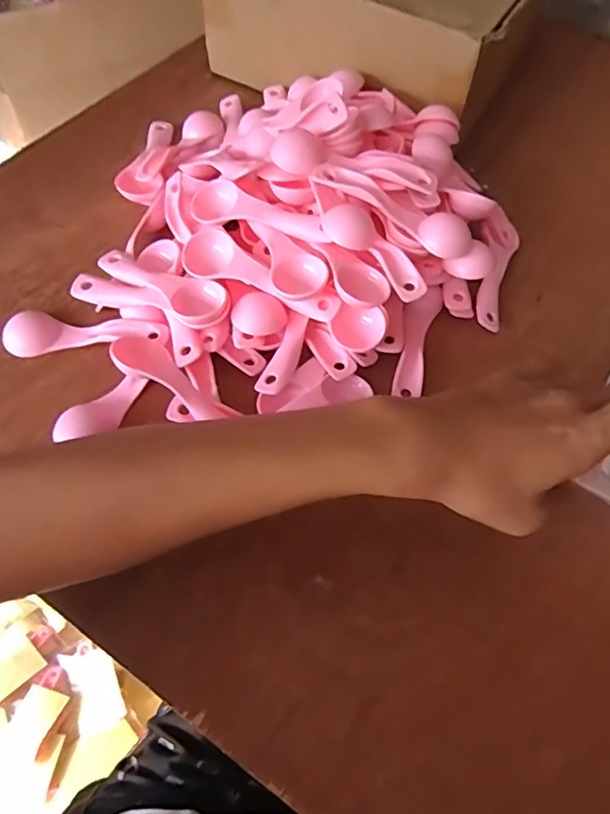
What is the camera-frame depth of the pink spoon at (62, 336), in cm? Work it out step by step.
Opposite edges: (2, 334), (168, 334)
Actual size across the view ≈ 11.1 cm
Apparent size = 168 - 2 = 166 px
Focal length ≈ 550 px
Distance from the camera = focal length * actual size / apparent size = 550 * 11.1 / 166 = 36.8 cm
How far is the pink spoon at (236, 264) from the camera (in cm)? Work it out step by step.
Opposite edges: (184, 244), (340, 301)
Actual size across the view ≈ 10.8 cm
Apparent size = sqrt((340 - 184)^2 + (301 - 244)^2) = 166 px
Distance from the camera = focal length * actual size / apparent size = 550 * 10.8 / 166 = 35.8 cm
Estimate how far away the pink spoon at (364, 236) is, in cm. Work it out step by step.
Opposite edges: (330, 208), (419, 297)
Actual size across the view ≈ 8.2 cm
Apparent size = sqrt((419 - 330)^2 + (297 - 208)^2) = 126 px
Distance from the camera = focal length * actual size / apparent size = 550 * 8.2 / 126 = 35.8 cm
